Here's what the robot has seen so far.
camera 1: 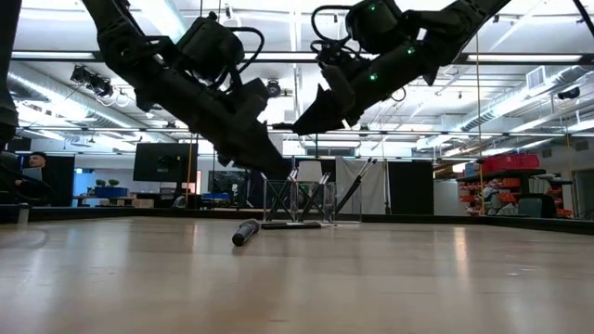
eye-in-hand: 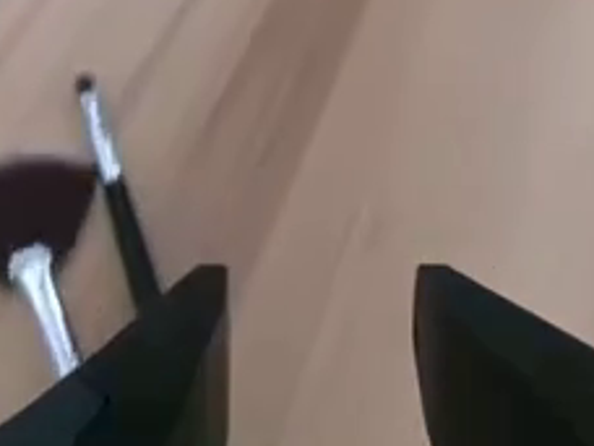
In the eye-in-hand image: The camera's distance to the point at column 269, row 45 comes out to 24.3 centimetres.
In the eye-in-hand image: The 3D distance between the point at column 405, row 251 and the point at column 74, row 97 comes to 9.7 centimetres.
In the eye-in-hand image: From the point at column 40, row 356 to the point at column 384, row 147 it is 10.2 centimetres.
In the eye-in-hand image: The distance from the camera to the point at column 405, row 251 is 20.9 centimetres.
